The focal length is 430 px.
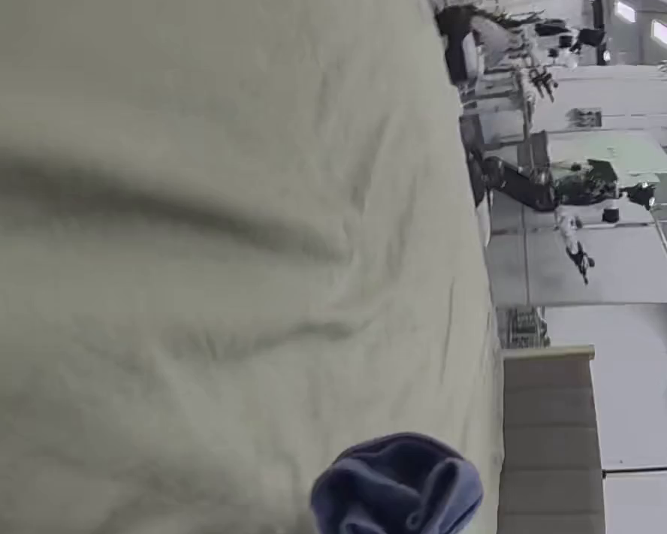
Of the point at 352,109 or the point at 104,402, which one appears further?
the point at 352,109

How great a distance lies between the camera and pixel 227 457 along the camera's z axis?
6.02 inches

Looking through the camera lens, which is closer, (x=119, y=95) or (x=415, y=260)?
(x=119, y=95)

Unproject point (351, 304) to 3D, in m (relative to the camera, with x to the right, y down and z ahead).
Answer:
(0.012, 0.024, 0.274)

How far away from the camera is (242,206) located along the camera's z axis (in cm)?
18.7

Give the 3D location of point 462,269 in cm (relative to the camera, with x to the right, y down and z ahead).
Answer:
(20.1, 0.0, 65.2)

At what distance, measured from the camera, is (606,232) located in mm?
3223

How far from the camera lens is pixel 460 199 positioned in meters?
0.744

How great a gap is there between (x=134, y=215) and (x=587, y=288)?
132.16 inches

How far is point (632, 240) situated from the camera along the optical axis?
3018 mm

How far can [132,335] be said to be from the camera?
128 millimetres

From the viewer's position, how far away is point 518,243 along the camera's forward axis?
3.581m

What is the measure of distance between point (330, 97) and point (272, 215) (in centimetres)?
12.3

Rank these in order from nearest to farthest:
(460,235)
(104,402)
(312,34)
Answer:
(104,402), (312,34), (460,235)

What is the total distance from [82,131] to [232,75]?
0.289 feet

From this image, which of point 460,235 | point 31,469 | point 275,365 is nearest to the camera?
point 31,469

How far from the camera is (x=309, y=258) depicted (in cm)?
23.5

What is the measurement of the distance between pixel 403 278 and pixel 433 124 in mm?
325

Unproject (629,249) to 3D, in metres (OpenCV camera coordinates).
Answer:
(2.394, -0.256, 2.957)

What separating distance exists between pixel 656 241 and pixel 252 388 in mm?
3853

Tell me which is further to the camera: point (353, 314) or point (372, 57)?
point (372, 57)

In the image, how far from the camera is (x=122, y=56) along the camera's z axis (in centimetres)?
13.2

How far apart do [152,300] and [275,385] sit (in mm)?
76
